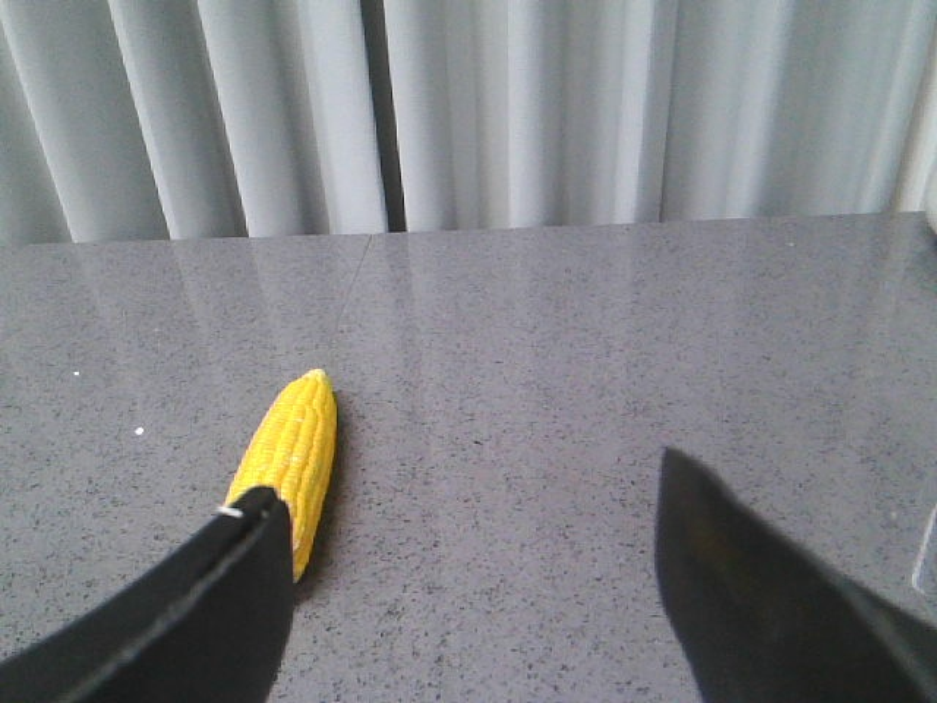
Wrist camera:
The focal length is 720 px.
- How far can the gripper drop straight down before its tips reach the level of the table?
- 210 millimetres.
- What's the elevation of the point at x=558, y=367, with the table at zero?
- 0 millimetres.
